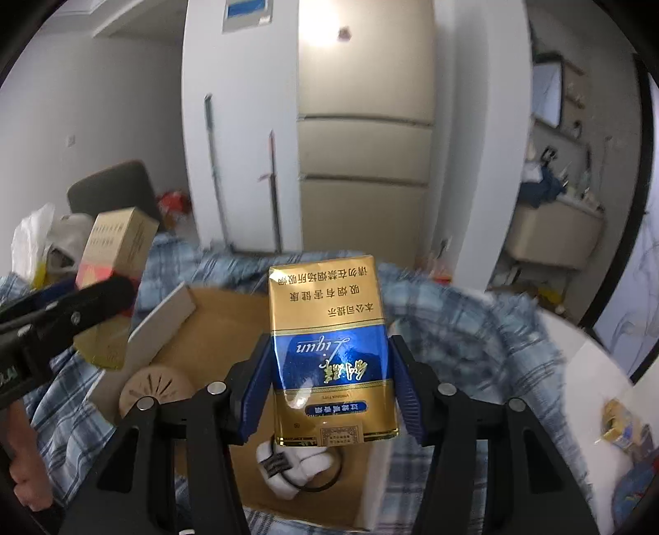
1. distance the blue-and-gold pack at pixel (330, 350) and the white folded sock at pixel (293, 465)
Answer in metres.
0.099 m.
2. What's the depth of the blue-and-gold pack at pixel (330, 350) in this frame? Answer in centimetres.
10.7 cm.
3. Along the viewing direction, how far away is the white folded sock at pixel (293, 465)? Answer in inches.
5.2 in.
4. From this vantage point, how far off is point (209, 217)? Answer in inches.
66.4 in.
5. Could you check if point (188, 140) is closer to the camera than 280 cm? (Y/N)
Y.
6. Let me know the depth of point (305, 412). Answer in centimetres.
9.9 cm.
